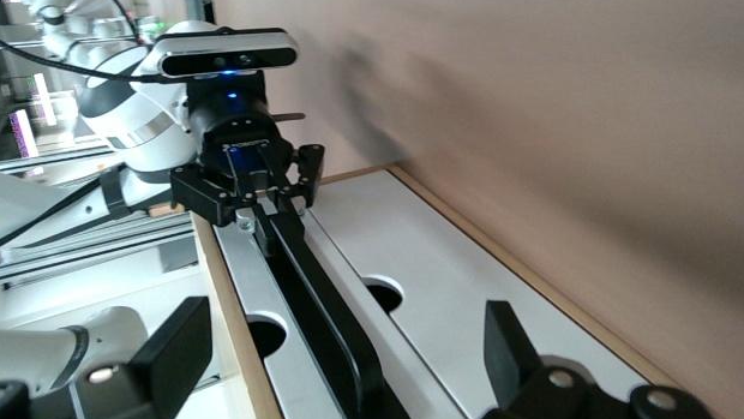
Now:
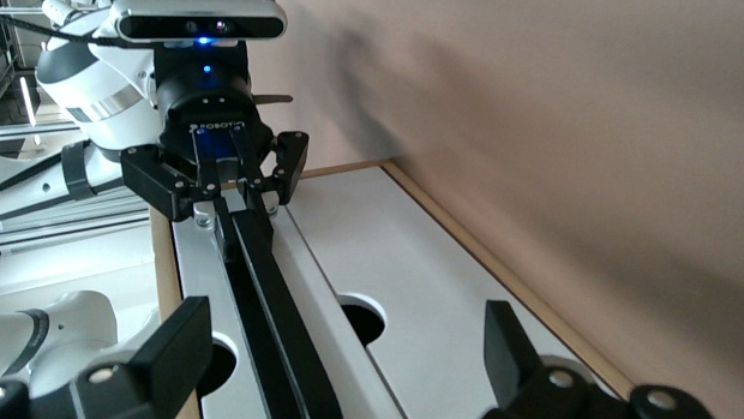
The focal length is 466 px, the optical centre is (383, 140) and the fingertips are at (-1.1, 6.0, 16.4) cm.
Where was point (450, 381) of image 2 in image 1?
[459, 335]
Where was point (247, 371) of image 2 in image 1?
[297, 337]
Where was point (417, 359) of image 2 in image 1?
[431, 321]
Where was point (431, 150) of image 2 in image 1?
[431, 153]
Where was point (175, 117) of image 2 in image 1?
[210, 138]
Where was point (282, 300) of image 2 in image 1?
[323, 281]
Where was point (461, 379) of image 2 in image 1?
[468, 334]
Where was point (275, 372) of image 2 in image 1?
[320, 336]
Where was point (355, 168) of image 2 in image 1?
[365, 173]
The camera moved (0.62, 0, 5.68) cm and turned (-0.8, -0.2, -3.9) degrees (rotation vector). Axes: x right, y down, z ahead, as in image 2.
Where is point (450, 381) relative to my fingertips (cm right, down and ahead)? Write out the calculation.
In image 1: (459, 335)
Lens distortion: small
Without the rotation = (459, 335) rotated by (0.8, 0.2, 3.9) degrees = (447, 332)
Disparity in y = 332 - 381 = -49 px
Pixels from centre = 332 - 140 = 192 px
Depth = (focal length * move down - pixels from centre * move ahead) / disparity = (466 * 0 - 192 * 5.68) / (-49) = (0 - 1090.56) / (-49) = -1090.56 / (-49) = 22.3 cm
Right of the camera = (x - centre x) * depth / focal length = (450 - 383) * 22.3 / 466 = 3.2 cm
Down from the camera = (y - centre y) * depth / focal length = (381 - 140) * 22.3 / 466 = 11.5 cm
Offset = (right, down, depth) - fingertips = (3.2, 11.5, 22.3) - (-1.1, 6.0, 16.4) = (4.3, 5.5, 5.9) cm
If I closed now, would that point be between the fingertips? no
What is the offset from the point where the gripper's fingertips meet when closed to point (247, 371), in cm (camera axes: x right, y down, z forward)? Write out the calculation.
In image 1: (297, 337)
Lens distortion: small
Without the rotation = (297, 337) rotated by (0.8, 0.2, 3.9) degrees = (286, 323)
Disparity in y = 323 - 371 = -48 px
Pixels from centre = 323 - 140 = 183 px
Depth = (focal length * move down - pixels from centre * move ahead) / disparity = (466 * 0 - 183 * 5.68) / (-48) = (0 - 1039.44) / (-48) = -1039.44 / (-48) = 21.7 cm
Right of the camera ~ -6.4 cm
Down from the camera ~ 10.9 cm
Offset = (right, down, depth) - fingertips = (-6.4, 10.9, 21.7) - (-1.1, 6.0, 16.4) = (-5.3, 4.9, 5.3) cm
If I closed now, would that point be between the fingertips? no
